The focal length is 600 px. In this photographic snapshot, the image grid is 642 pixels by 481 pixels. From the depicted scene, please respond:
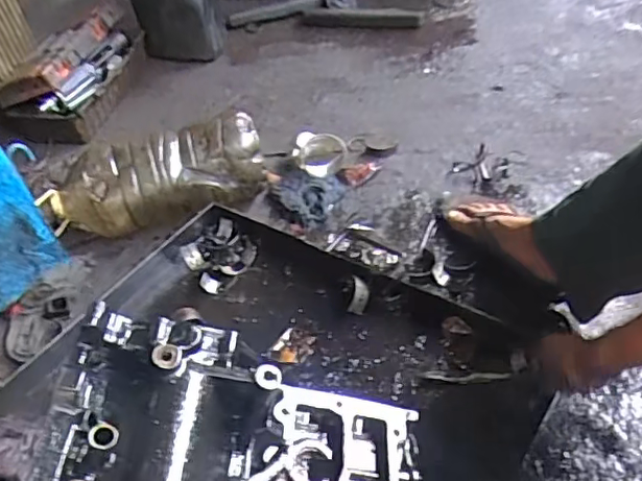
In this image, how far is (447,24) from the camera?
1690mm

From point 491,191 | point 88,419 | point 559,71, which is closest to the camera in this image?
point 88,419

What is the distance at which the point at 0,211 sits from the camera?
3.177 feet

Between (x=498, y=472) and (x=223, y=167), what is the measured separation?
2.291ft

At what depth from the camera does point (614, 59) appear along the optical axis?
1444 millimetres

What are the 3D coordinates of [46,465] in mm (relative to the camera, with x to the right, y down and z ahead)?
(-187, 154, 418)

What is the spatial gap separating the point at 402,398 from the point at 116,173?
2.134 feet

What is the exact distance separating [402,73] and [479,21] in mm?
325

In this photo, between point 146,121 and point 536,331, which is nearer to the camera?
point 536,331

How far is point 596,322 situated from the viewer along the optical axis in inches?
34.90

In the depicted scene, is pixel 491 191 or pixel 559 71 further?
pixel 559 71

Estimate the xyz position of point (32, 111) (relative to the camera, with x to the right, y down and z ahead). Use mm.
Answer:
(-656, -295, 1436)

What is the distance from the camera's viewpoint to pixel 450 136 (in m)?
1.313

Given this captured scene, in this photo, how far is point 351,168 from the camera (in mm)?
1248

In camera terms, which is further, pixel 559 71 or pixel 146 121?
pixel 146 121

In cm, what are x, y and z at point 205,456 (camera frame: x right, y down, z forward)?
(-9.7, 18.3, 50.9)

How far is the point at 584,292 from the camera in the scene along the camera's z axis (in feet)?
2.771

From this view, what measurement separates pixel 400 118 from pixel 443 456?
857 mm

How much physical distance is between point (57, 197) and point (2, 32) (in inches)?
25.51

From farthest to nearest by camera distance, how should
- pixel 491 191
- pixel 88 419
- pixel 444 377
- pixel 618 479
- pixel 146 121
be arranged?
pixel 146 121, pixel 491 191, pixel 444 377, pixel 618 479, pixel 88 419

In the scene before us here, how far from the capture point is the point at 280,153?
52.48 inches

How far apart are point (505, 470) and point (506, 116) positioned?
0.840 metres

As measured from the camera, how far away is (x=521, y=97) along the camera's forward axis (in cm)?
137.6
